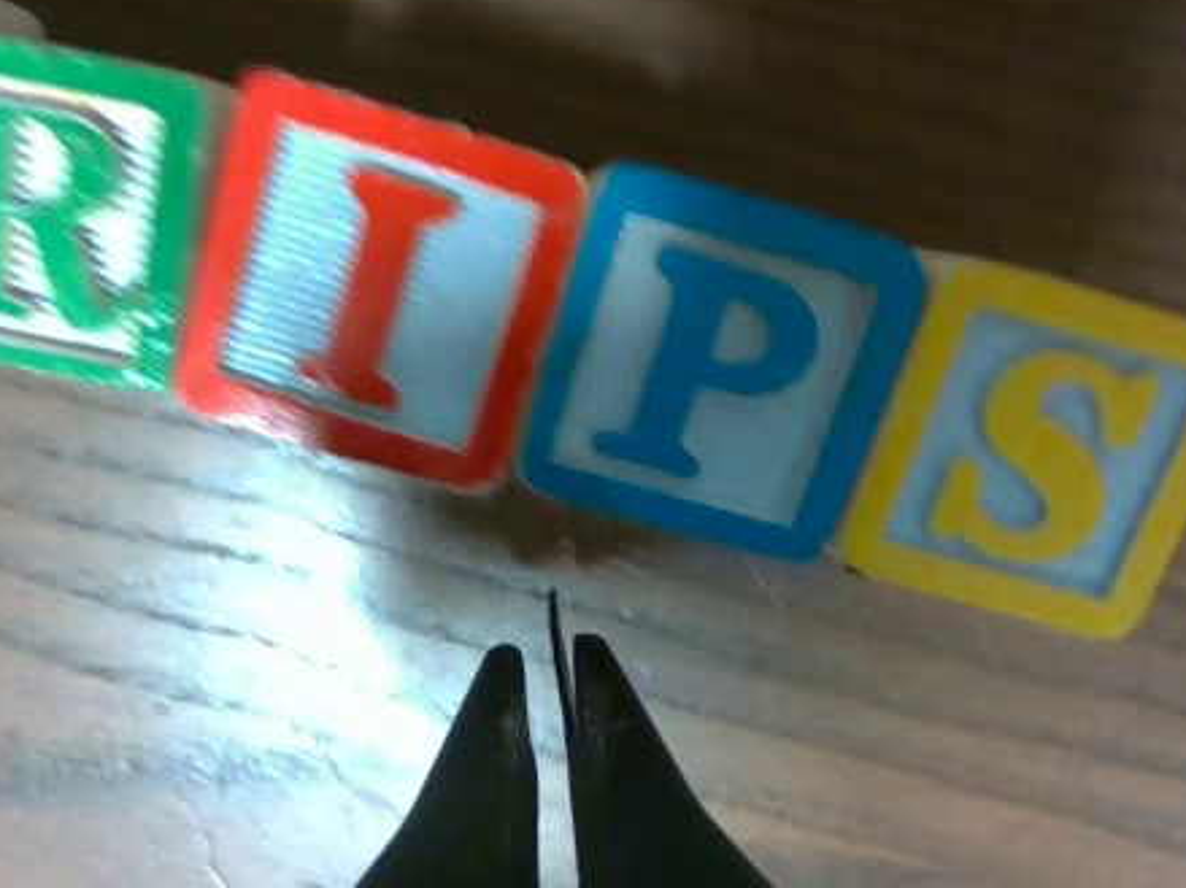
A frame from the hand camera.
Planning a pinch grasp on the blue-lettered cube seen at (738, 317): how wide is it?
3.0 cm
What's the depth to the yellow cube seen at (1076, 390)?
7.7 cm
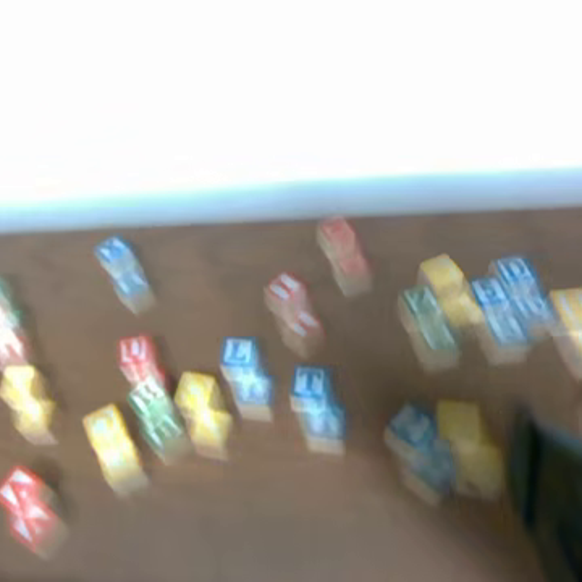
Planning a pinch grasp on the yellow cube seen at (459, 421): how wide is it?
3.4 cm
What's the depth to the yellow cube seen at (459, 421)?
40.9 cm
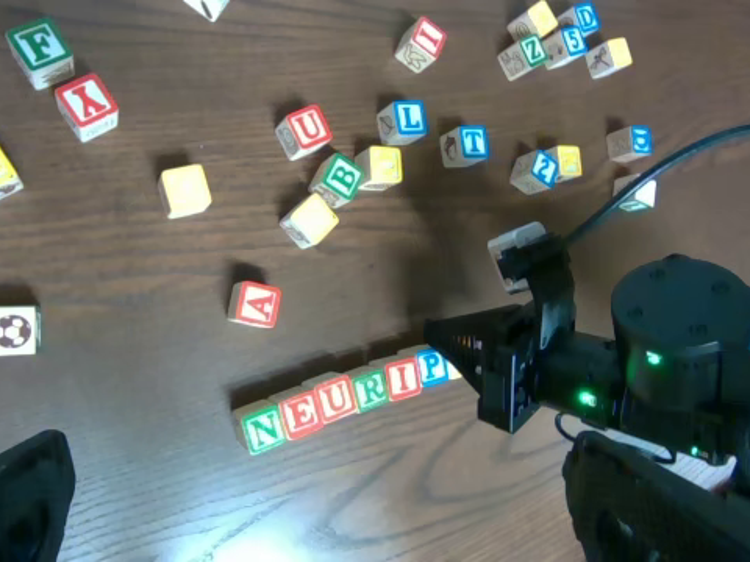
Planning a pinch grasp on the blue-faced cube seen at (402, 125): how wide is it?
4.2 cm
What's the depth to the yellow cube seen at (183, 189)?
36.2 cm
